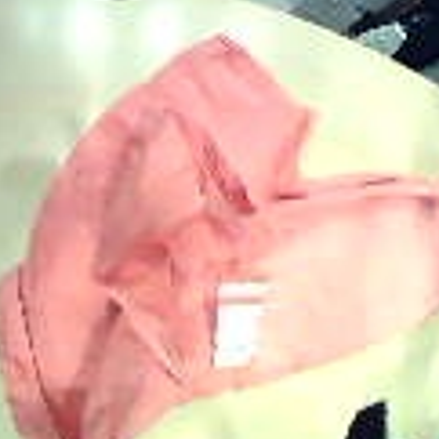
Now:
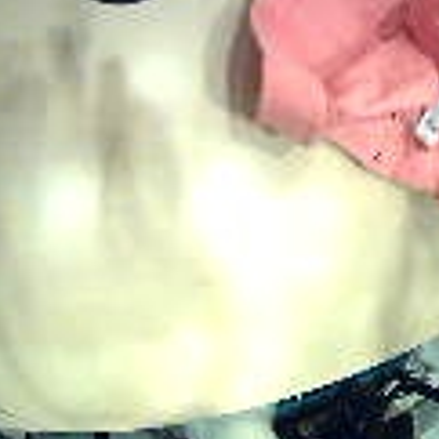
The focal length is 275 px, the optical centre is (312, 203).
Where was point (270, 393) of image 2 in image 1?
out of view
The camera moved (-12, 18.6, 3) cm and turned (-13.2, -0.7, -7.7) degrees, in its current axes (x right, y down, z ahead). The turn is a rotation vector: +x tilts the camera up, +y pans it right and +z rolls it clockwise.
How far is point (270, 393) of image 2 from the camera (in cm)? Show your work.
In image 1: out of view, so can't triangulate
Depth ≈ 29.6 cm
